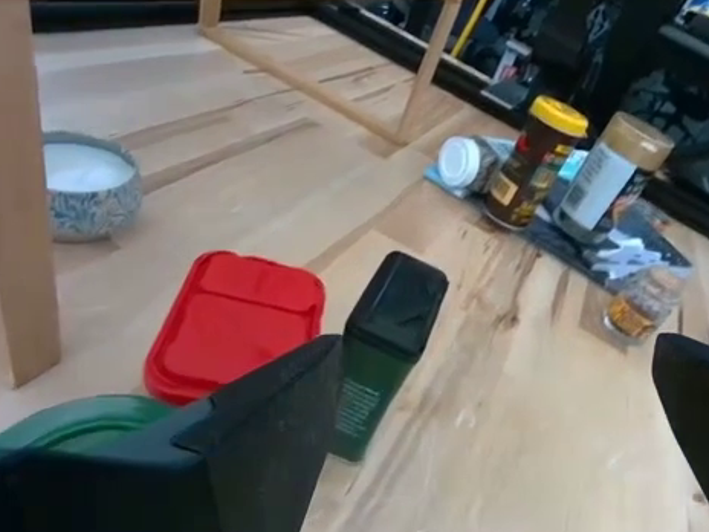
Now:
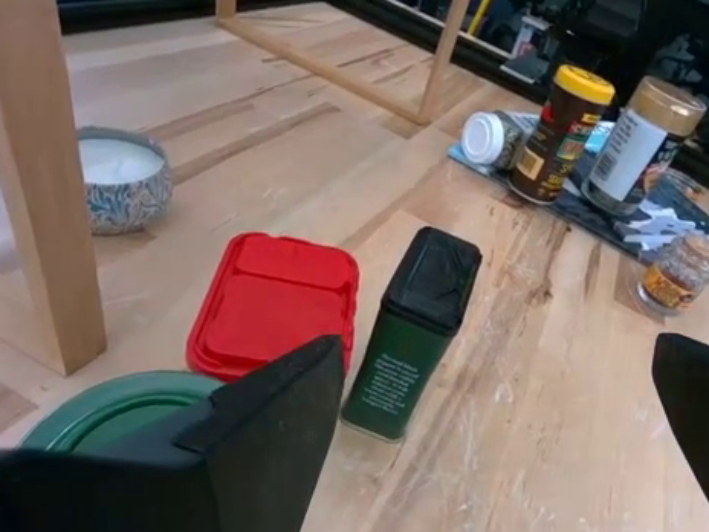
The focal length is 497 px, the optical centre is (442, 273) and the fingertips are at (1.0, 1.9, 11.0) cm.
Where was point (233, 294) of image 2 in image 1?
[195, 314]
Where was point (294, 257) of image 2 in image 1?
[260, 278]
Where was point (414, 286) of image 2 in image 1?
[379, 311]
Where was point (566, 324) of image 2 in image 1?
[531, 350]
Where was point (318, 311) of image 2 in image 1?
[281, 334]
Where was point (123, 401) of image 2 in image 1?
[75, 425]
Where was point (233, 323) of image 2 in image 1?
[193, 344]
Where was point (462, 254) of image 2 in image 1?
[428, 281]
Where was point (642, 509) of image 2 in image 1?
out of view
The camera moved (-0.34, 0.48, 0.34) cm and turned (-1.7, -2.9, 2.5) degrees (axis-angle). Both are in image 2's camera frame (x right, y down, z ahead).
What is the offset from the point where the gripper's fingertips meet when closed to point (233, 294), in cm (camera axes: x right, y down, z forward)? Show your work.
Match in image 1: (195, 314)
Lens distortion: small
Without the rotation = (195, 314) rotated by (1.7, 2.9, -2.5) degrees = (228, 308)
Disparity in y = 308 - 294 = 14 px
Pixels from centre = 308 - 273 = 35 px
Depth = (focal length * move down - pixels from centre * move ahead) / disparity = (497 * 0.48 - 35 * 0.34) / 14 = (238.56 - 11.9) / 14 = 226.66 / 14 = 16.2 cm
Right of the camera = (x - centre x) * depth / focal length = (233 - 442) * 16.2 / 497 = -6.8 cm
Down from the camera = (y - centre y) * depth / focal length = (294 - 273) * 16.2 / 497 = 0.7 cm
Offset = (right, down, depth) - fingertips = (-6.8, 0.7, 16.2) - (1.0, 1.9, 11.0) = (-7.8, -1.2, 5.2) cm
Between the fingers? no
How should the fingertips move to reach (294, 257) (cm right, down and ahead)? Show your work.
Match in image 1: (260, 278)
Lens distortion: small
Without the rotation = (260, 278) rotated by (1.7, 2.9, -2.5) degrees = (288, 271)
Disparity in y = 271 - 257 = 14 px
Pixels from centre = 271 - 273 = -2 px
Depth = (focal length * move down - pixels from centre * move ahead) / disparity = (497 * 0.48 - (-2) * 0.34) / 14 = (238.56 - (-0.68)) / 14 = 239.24 / 14 = 17.1 cm
Right of the camera = (x - centre x) * depth / focal length = (294 - 442) * 17.1 / 497 = -5.1 cm
Down from the camera = (y - centre y) * depth / focal length = (257 - 273) * 17.1 / 497 = -0.6 cm
Offset = (right, down, depth) - fingertips = (-5.1, -0.6, 17.1) - (1.0, 1.9, 11.0) = (-6.1, -2.5, 6.1) cm
Between the fingers? no
